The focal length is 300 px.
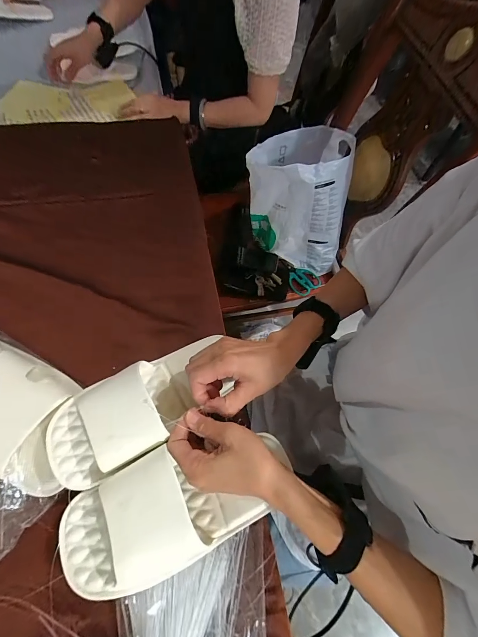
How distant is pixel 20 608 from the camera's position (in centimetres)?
27.9

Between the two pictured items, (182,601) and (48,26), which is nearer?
(182,601)

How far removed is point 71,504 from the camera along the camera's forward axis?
30.3cm

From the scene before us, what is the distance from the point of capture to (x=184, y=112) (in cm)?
75.2

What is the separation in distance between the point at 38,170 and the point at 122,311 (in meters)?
0.336

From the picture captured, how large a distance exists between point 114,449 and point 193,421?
8.3 centimetres

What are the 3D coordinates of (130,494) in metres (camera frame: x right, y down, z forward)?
(-0.101, 0.165, 0.279)

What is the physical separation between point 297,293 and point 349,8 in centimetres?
72.7

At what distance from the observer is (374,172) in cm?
73.1

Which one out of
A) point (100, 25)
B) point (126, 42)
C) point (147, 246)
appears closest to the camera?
point (147, 246)

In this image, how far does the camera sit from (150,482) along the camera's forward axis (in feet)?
0.933

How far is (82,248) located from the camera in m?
0.461

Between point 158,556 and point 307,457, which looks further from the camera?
point 307,457

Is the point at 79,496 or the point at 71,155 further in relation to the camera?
the point at 71,155

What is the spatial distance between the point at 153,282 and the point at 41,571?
34.4cm

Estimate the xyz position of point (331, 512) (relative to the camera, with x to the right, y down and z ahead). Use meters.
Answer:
(0.086, 0.180, 0.276)

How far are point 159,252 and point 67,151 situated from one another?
28.5 centimetres

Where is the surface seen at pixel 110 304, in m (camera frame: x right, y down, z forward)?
(-0.177, -0.019, 0.413)

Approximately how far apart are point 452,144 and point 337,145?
0.333 m

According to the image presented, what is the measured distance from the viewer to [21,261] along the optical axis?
1.443 ft

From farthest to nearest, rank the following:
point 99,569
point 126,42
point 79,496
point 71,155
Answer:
1. point 126,42
2. point 71,155
3. point 79,496
4. point 99,569

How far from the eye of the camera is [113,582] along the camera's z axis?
26.6cm

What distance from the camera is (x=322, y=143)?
2.818 feet
